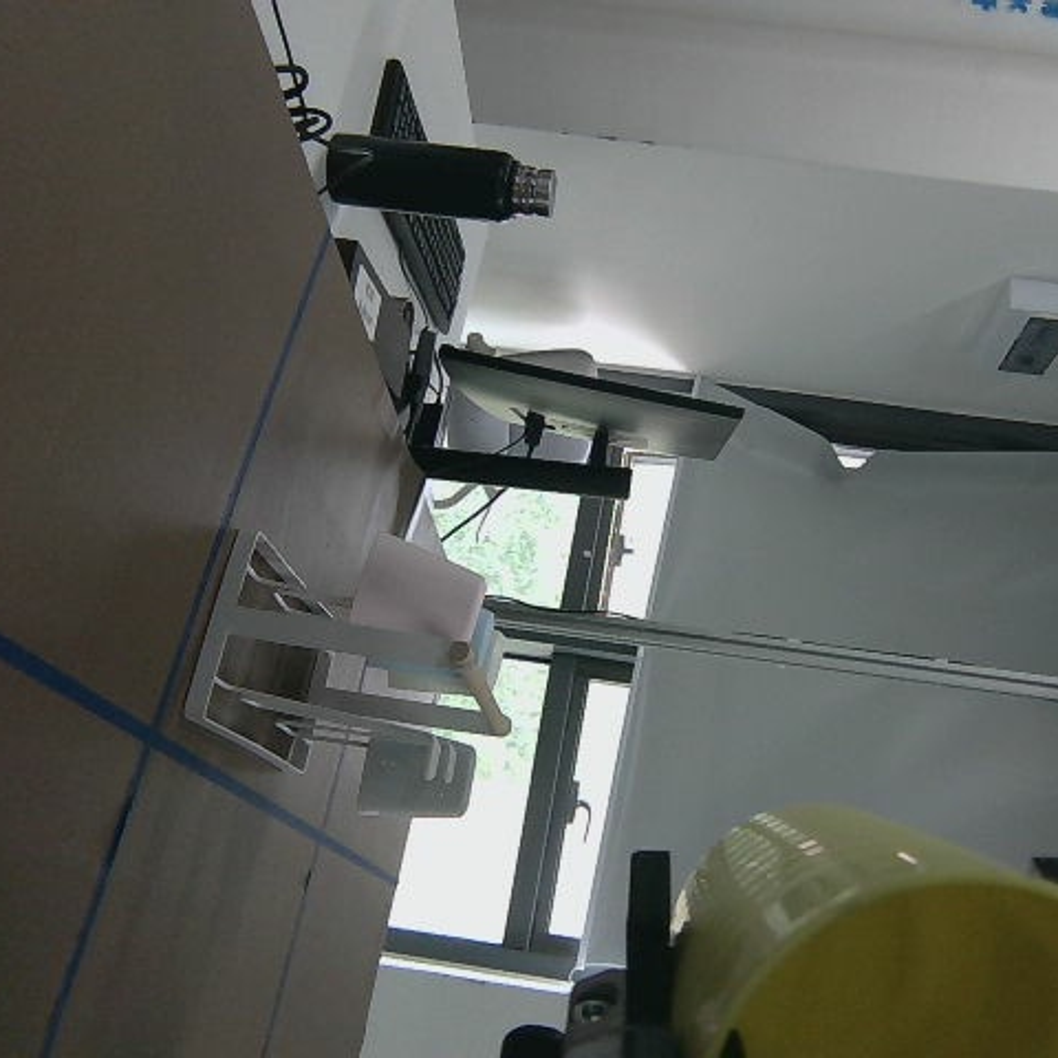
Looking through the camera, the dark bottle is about one hundred two centimetres away.
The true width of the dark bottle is seven centimetres.
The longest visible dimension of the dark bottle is twenty-three centimetres.
